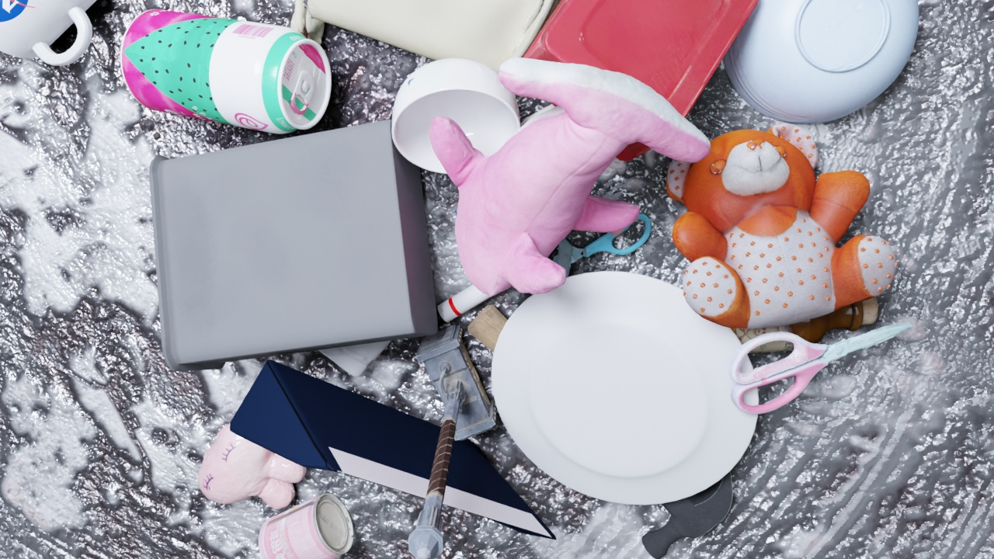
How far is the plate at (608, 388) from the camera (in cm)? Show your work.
Edge pixels: (498, 415), (756, 415)
Real span ≈ 23.4 cm
Apparent span = 756 - 498 = 258 px
Focal length ≈ 710 px
Distance = focal length * real span / apparent span = 710 * 23.4 / 258 = 64.4 cm
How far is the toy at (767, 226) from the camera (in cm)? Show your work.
Edge pixels: (673, 243), (888, 243)
Real span ≈ 17.4 cm
Apparent span = 888 - 673 = 215 px
Distance = focal length * real span / apparent span = 710 * 17.4 / 215 = 57.5 cm
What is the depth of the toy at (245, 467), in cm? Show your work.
Edge pixels: (204, 454), (291, 502)
Real span ≈ 10.5 cm
Apparent span = sqrt((291 - 204)^2 + (502 - 454)^2) = 99 px
Distance = focal length * real span / apparent span = 710 * 10.5 / 99 = 75.3 cm
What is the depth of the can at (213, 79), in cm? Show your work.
Edge pixels: (120, 53), (330, 89)
Real span ≈ 18.5 cm
Apparent span = sqrt((330 - 120)^2 + (89 - 53)^2) = 213 px
Distance = focal length * real span / apparent span = 710 * 18.5 / 213 = 61.7 cm
